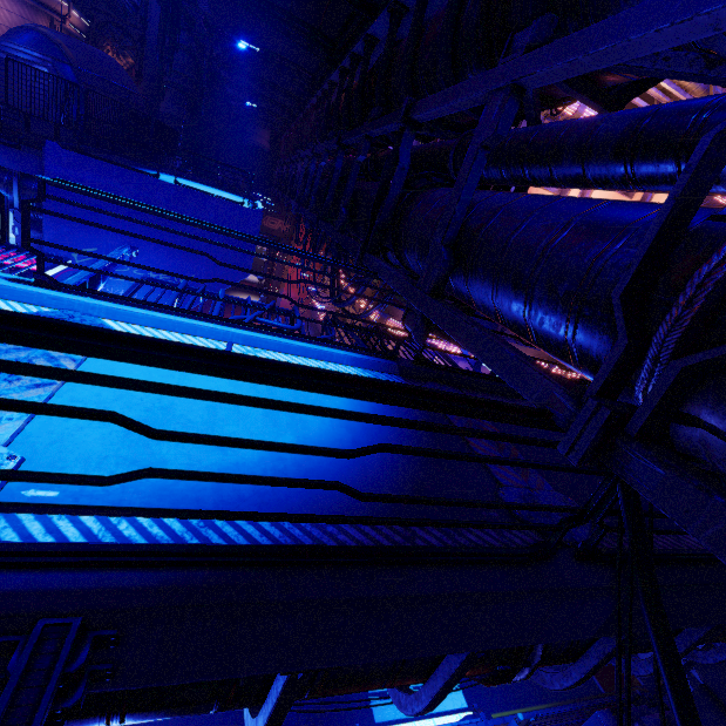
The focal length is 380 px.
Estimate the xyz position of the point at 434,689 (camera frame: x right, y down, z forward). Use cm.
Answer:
(65, 296, 343)

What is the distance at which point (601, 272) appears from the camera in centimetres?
245

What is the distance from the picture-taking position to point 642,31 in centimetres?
218

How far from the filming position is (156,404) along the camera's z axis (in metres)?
3.43

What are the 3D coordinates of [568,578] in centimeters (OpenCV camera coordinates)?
(158, 166, 290)

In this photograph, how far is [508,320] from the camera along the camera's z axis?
354 centimetres

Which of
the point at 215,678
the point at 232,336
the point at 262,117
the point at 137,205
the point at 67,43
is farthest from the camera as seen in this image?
the point at 262,117

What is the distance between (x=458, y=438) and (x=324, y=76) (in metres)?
15.1

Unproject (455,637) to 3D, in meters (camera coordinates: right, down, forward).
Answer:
(0.66, 1.94, 2.67)

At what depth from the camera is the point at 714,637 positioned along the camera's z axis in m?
5.15

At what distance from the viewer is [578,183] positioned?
399cm

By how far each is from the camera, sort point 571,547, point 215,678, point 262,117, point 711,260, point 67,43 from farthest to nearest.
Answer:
1. point 262,117
2. point 67,43
3. point 571,547
4. point 215,678
5. point 711,260

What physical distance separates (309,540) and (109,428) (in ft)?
5.94

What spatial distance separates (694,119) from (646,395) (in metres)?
2.45

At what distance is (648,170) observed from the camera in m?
3.17

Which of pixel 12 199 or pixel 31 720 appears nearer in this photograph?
pixel 31 720

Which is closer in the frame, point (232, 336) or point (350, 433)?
point (350, 433)

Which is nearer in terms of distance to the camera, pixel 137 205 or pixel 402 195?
pixel 137 205

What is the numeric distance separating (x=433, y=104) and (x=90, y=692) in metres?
6.14

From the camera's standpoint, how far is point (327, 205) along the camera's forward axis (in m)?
10.4

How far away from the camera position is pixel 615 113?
357 centimetres

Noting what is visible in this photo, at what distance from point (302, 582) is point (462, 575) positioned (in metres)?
1.14

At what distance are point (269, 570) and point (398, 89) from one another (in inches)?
330
